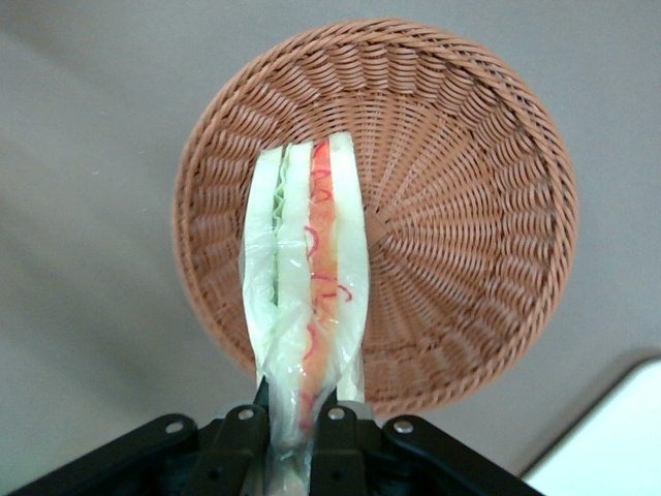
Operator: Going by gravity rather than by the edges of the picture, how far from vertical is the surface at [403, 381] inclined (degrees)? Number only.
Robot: 32
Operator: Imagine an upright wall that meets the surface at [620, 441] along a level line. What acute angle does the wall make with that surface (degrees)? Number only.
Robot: 89
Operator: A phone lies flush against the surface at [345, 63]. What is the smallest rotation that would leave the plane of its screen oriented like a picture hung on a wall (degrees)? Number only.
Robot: 31
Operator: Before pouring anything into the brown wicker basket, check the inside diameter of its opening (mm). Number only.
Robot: 270
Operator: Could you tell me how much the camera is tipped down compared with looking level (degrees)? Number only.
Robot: 76
